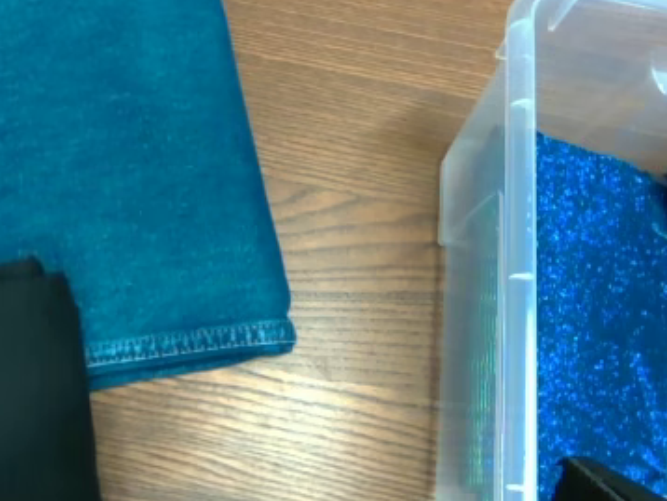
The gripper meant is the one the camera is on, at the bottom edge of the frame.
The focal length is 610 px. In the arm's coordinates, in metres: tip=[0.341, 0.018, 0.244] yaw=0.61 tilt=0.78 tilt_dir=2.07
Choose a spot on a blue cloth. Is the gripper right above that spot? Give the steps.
Blue cloth: at (43, 138)
Where the gripper would land: (207, 467)
Offset right in the image ≈ -0.094 m
Offset up in the image ≈ 0.169 m
Image right, in the arm's axes = (cos(yaw), sin(yaw)) = (cos(0.61), sin(0.61)) = (0.820, 0.573)
Image up, in the arm's axes = (-sin(yaw), cos(yaw)) = (-0.573, 0.820)
Move = offset right * image right + offset up * image up = -0.094 * (0.820, 0.573) + 0.169 * (-0.573, 0.820) = (-0.174, 0.085) m
New position = tip + move = (0.341, 0.018) + (-0.174, 0.085) = (0.167, 0.103) m
Length of the move = sqrt((-0.174)^2 + 0.085^2) = 0.194 m
Lined up (within 0.02 m)? 0.194 >= 0.02, so no
